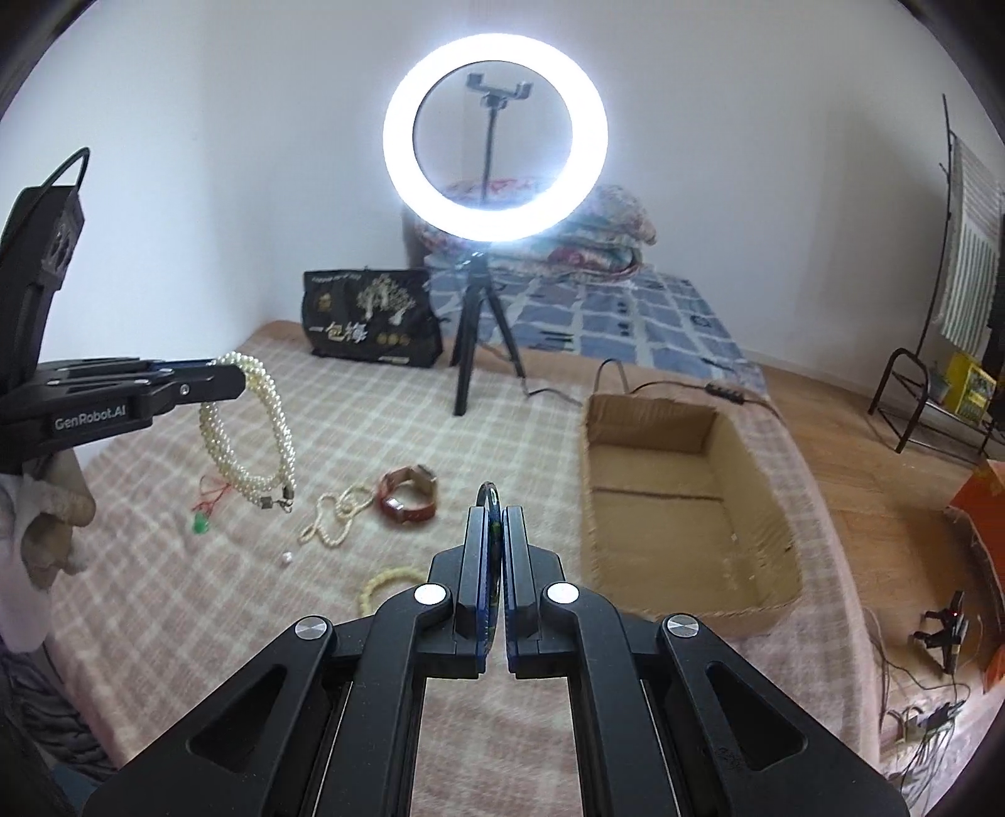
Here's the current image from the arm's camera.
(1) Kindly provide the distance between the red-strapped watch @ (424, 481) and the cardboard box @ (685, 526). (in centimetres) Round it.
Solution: Around 25 centimetres, point to point.
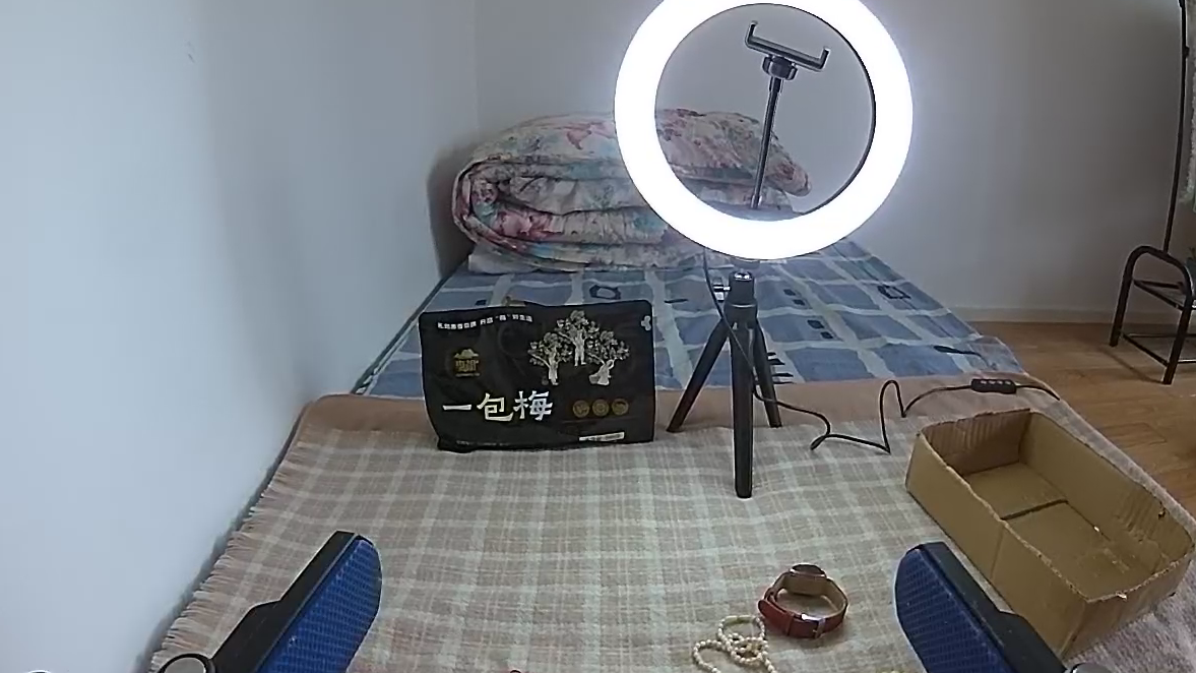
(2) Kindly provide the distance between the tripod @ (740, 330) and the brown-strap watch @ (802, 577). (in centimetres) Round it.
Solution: Around 24 centimetres, point to point.
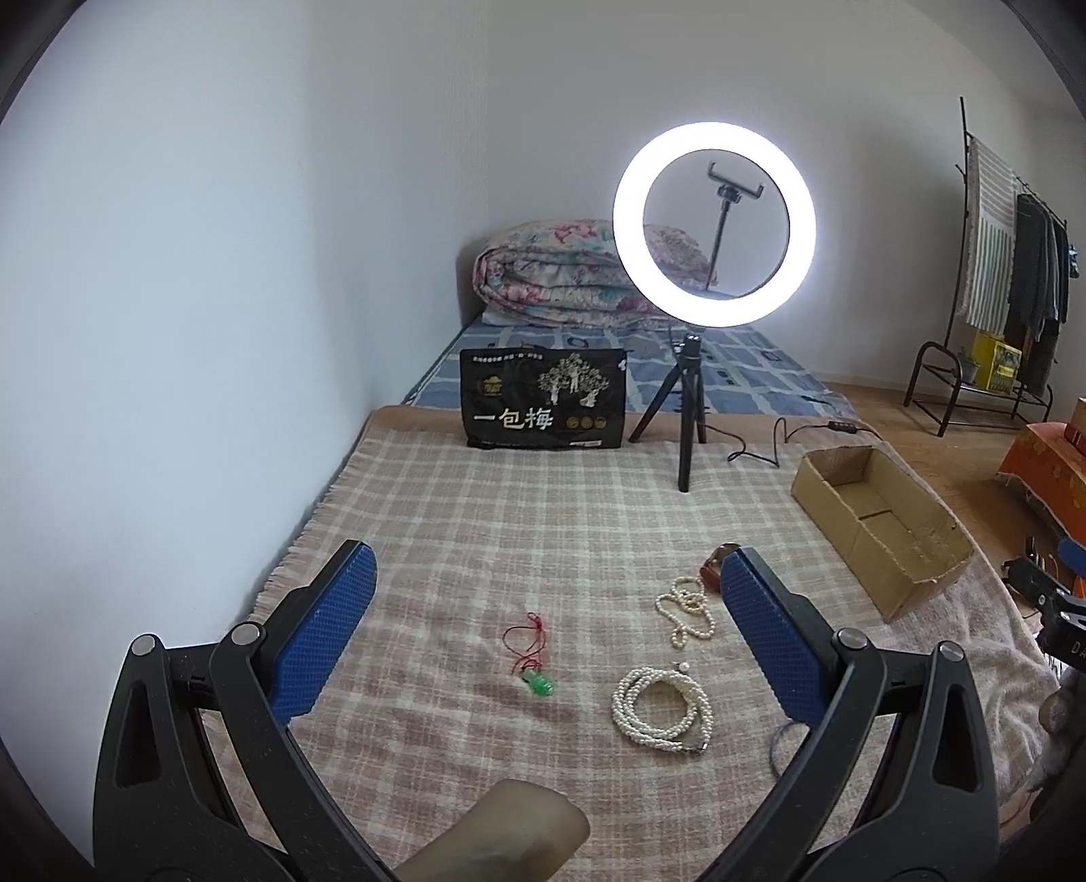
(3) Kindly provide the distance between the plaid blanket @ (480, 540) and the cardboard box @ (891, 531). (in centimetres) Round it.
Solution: Around 54 centimetres, point to point.
